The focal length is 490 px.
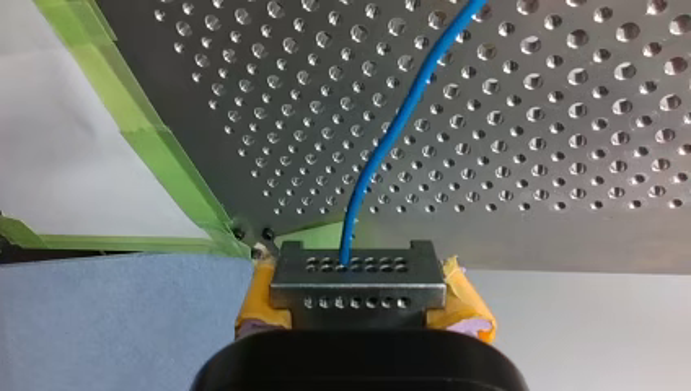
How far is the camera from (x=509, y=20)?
227 mm

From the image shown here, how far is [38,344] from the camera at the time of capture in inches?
24.44

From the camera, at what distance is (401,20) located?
0.241 meters

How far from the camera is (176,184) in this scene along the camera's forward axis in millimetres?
396

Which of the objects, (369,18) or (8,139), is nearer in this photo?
(369,18)

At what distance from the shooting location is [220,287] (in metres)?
0.516

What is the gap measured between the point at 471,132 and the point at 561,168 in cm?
5.6

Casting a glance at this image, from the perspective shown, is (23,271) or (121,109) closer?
(121,109)

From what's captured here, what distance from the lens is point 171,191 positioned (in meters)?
0.405

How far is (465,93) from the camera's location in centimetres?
26.2

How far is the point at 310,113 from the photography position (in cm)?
30.1

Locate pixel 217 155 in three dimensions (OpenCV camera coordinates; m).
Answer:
(-0.094, -0.039, 0.355)

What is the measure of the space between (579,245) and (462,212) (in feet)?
0.259

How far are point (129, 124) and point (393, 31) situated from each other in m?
0.212

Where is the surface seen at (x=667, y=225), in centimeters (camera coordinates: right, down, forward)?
(19.1, 1.0, 29.3)

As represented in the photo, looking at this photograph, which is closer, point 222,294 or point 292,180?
point 292,180

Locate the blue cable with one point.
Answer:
(391, 139)

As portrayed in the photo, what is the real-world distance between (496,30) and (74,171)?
36.8cm
